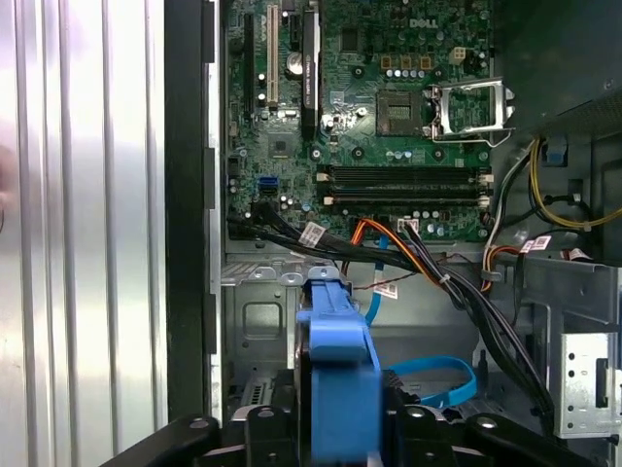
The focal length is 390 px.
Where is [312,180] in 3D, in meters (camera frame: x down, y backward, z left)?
(-0.052, -0.353, -0.003)

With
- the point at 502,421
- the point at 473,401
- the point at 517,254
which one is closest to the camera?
the point at 502,421

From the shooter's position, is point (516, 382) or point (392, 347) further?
point (392, 347)

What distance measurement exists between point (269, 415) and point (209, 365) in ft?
0.34

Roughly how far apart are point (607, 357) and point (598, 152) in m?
0.24

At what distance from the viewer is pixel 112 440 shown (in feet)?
1.21

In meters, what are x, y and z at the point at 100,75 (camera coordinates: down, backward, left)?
(-0.155, -0.364, 0.199)

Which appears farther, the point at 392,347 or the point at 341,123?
the point at 392,347

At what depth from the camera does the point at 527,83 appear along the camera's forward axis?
315 millimetres

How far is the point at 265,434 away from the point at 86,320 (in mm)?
337

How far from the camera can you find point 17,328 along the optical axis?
36.3 cm

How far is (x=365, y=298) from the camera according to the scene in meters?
0.37

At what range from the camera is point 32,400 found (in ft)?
1.20

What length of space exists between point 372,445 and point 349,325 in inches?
1.38

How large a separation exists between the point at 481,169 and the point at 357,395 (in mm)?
298

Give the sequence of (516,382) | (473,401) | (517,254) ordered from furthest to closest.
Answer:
(473,401) > (517,254) > (516,382)

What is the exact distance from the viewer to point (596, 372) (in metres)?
0.22

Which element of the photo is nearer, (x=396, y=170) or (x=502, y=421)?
(x=502, y=421)

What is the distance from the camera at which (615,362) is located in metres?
0.22

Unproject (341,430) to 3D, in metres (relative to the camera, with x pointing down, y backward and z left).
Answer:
(0.057, -0.113, -0.010)

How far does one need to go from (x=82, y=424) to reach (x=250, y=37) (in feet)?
1.30

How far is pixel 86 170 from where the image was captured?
1.197ft

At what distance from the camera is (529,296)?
30.1cm
